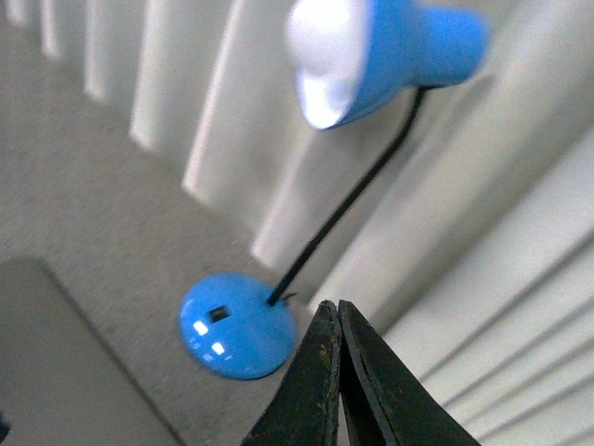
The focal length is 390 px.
**How far do you reckon point (96, 152) is from point (258, 320) (centimetres)? Format: JSON**
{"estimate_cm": 36.8}

**Find the depth of point (96, 152). (in centimetres) Format: JSON**
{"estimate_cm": 58.1}

**how about point (258, 320), is it farther than 80 cm from the camera
Format: JSON**
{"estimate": false}

**Point (284, 255) — depth (centimetres)? Format: JSON**
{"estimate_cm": 53.4}

**camera-to-point (7, 197) minus camera-to-point (175, 437) (centimetres)? Format: JSON**
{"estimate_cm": 11.7}

